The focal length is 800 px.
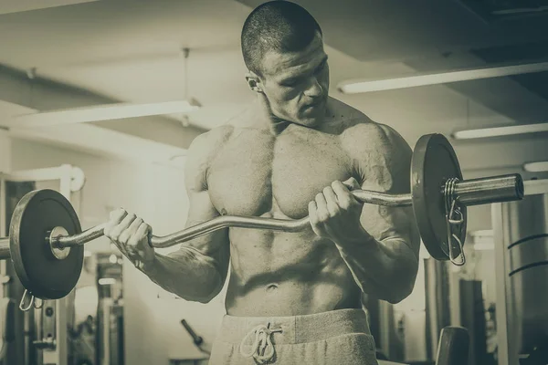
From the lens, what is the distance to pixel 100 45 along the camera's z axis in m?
5.61

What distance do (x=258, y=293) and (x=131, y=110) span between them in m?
3.55

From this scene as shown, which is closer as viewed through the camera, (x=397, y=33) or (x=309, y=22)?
(x=309, y=22)

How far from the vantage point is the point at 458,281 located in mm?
8266

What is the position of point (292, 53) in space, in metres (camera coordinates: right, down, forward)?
(0.05, -0.31, 1.93)

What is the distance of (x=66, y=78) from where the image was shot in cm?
655

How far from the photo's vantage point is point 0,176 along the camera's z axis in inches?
223

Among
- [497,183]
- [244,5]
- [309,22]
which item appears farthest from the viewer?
[244,5]

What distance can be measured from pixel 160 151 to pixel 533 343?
14.7 feet

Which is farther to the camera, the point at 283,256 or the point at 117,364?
the point at 117,364

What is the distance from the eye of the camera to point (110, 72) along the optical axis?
6.39m

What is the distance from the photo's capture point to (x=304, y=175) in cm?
202

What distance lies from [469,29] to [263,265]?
3783 mm

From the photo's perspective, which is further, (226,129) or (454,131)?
(454,131)

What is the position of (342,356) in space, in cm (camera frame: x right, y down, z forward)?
(17, 43, 195)

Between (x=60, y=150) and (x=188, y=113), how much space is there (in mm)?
1311

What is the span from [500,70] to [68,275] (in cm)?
328

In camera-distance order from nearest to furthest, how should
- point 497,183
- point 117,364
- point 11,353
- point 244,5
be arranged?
point 497,183, point 244,5, point 11,353, point 117,364

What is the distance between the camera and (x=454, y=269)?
826cm

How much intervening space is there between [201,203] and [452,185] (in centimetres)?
77

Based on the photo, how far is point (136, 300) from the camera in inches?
350

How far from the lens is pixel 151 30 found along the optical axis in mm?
5348

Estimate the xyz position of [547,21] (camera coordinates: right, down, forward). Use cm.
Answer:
(180, -106, 525)
